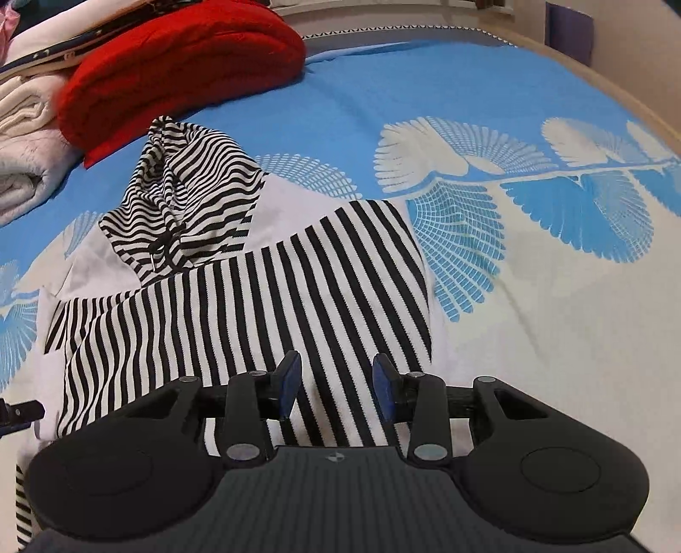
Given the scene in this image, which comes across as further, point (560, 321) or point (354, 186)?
point (354, 186)

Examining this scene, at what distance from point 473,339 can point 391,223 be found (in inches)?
4.74

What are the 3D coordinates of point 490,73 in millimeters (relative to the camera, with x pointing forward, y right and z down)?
(561, 354, -493)

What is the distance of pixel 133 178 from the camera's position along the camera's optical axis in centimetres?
41.6

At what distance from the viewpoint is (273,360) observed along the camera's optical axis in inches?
8.76

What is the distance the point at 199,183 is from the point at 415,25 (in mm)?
1106

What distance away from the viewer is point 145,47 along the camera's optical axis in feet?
1.29

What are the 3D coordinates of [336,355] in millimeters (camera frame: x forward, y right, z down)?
(216, -1, 48)

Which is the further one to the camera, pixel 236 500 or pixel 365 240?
pixel 365 240

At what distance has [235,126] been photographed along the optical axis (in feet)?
1.64

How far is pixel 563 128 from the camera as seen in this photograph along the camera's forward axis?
0.41 meters

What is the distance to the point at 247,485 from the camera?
4.7cm

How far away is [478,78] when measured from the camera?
1.773 ft

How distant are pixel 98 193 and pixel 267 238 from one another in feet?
1.38

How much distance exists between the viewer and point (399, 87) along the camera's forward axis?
515mm

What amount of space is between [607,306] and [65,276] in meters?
0.64

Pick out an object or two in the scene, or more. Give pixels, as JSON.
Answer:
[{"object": "small hooded garment", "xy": [264, 297]}]

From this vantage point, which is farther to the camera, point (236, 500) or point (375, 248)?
point (375, 248)
